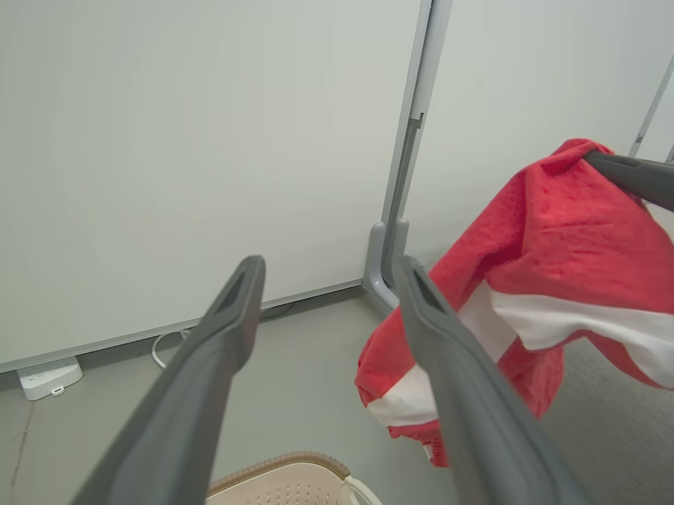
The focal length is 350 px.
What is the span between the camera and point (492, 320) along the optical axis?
191 mm

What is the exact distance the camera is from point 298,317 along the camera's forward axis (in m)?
0.87

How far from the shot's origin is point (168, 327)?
69.3 cm

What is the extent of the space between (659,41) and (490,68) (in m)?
0.73

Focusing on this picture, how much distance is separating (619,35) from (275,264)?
1129 mm

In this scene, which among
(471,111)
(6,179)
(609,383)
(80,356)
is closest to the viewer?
(609,383)

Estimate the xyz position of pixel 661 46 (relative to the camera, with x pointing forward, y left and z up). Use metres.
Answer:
(1.003, -1.026, 0.652)

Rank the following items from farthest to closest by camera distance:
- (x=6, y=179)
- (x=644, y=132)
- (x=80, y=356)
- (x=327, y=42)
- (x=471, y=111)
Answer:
(x=644, y=132), (x=471, y=111), (x=80, y=356), (x=327, y=42), (x=6, y=179)

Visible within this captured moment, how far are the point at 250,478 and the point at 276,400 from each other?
0.27 meters

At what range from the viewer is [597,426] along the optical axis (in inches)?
14.41

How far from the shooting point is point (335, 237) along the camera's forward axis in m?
0.80

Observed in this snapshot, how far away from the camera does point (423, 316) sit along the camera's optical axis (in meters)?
0.07

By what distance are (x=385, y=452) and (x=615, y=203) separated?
57.3cm

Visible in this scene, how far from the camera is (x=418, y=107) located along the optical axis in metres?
0.74

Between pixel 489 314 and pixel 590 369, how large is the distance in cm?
29.0

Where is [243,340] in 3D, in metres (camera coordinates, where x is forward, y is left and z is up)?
(0.086, 0.023, -0.022)

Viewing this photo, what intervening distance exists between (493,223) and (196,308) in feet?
2.15

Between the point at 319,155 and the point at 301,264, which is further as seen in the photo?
the point at 301,264

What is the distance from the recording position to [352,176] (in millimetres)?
737

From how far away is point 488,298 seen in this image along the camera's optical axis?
188 millimetres

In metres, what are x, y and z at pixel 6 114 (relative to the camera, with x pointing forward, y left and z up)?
(0.422, 0.427, 0.178)

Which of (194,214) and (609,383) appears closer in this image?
(609,383)

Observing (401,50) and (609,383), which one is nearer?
(609,383)
